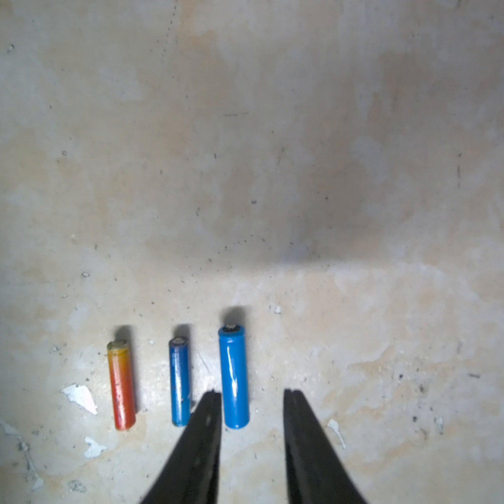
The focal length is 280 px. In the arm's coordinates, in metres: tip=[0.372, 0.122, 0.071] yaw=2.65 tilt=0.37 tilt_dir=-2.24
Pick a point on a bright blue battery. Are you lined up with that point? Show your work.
Bright blue battery: pixel (230, 333)
Going straight down, the gripper lands at: (234, 346)
Gap right in the picture: about -0.002 m
Gap up in the picture: about 0.006 m
Picture right, in the arm's axes = (cos(yaw), sin(yaw)) = (cos(2.65), sin(2.65)) = (-0.882, 0.472)
Picture up, in the arm's axes = (-sin(yaw), cos(yaw)) = (-0.472, -0.882)
Move = gap right * picture right + gap up * picture up = -0.002 * (-0.882, 0.472) + 0.006 * (-0.472, -0.882) = (-0.001, -0.006) m
Goal = tip + move = (0.372, 0.122) + (-0.001, -0.006) = (0.371, 0.116) m
Distance to move = sqrt((-0.001)^2 + (-0.006)^2) = 0.006 m
Lined up (within 0.02 m)? 0.006 < 0.02, so yes
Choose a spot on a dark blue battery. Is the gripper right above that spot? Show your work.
Dark blue battery: pixel (177, 345)
Going straight down, the gripper lands at: (234, 346)
Gap right in the picture: about -0.028 m
Gap up in the picture: about 0.000 m
Picture right, in the arm's axes = (cos(yaw), sin(yaw)) = (cos(2.65), sin(2.65)) = (-0.882, 0.472)
Picture up, in the arm's axes = (-sin(yaw), cos(yaw)) = (-0.472, -0.882)
Move = gap right * picture right + gap up * picture up = -0.028 * (-0.882, 0.472) + 0.000 * (-0.472, -0.882) = (0.025, -0.013) m
Goal = tip + move = (0.372, 0.122) + (0.025, -0.013) = (0.397, 0.109) m
Distance to move = sqrt(0.025^2 + (-0.013)^2) = 0.028 m
Lined up (within 0.02 m)? 0.028 >= 0.02, so no
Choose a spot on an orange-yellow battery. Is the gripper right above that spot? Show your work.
Orange-yellow battery: pixel (119, 352)
Going straight down, the gripper lands at: (234, 346)
Gap right in the picture: about -0.057 m
Gap up in the picture: about -0.002 m
Picture right, in the arm's axes = (cos(yaw), sin(yaw)) = (cos(2.65), sin(2.65)) = (-0.882, 0.472)
Picture up, in the arm's axes = (-sin(yaw), cos(yaw)) = (-0.472, -0.882)
Move = gap right * picture right + gap up * picture up = -0.057 * (-0.882, 0.472) + (-0.002) * (-0.472, -0.882) = (0.051, -0.025) m
Goal = tip + move = (0.372, 0.122) + (0.051, -0.025) = (0.423, 0.097) m
Distance to move = sqrt(0.051^2 + (-0.025)^2) = 0.057 m
Lined up (within 0.02 m)? 0.057 >= 0.02, so no
